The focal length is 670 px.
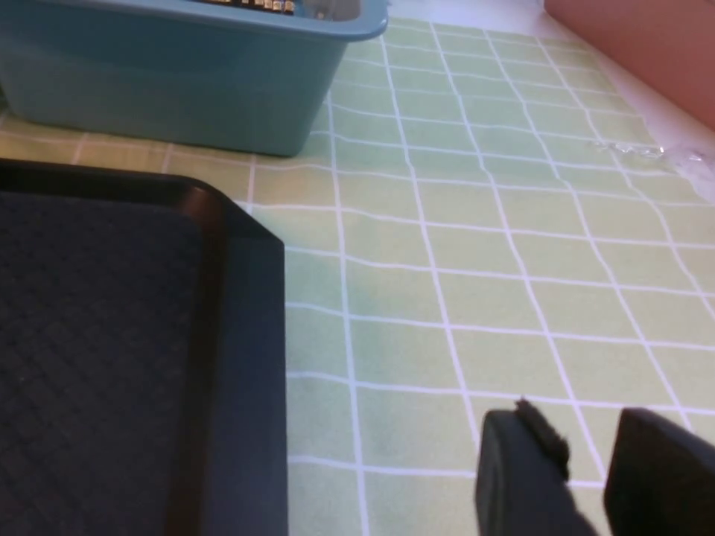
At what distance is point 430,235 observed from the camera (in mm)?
343

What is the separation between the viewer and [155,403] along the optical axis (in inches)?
9.33

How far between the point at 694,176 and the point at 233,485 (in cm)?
34.8

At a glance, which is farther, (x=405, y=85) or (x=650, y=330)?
(x=405, y=85)

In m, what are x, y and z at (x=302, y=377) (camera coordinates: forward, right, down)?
(0.263, -0.021, 0.043)

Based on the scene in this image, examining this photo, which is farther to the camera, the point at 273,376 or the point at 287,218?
the point at 287,218

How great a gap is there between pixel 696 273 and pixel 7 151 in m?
0.354

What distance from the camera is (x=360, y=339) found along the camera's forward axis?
11.12 inches

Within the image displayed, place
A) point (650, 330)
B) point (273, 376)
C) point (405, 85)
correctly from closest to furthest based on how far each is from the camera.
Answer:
point (273, 376)
point (650, 330)
point (405, 85)

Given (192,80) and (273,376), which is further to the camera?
(192,80)

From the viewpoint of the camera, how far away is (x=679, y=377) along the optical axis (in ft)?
0.950

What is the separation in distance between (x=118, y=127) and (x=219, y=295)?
14.6 cm

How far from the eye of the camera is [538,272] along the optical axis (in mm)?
332

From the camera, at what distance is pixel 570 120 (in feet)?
1.503

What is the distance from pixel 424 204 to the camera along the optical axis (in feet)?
1.191

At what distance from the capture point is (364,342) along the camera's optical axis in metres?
0.281

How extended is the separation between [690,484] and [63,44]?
0.312 meters

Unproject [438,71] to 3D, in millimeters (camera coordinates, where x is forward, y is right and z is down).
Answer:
(494, 58, -141)

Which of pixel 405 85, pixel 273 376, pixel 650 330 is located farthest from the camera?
pixel 405 85

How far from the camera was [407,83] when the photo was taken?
0.474 meters

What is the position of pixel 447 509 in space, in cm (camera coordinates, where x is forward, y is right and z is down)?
(22.8, 3.0, 8.1)

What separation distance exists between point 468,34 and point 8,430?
18.13 inches

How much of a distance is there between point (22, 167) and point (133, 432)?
15.3 cm
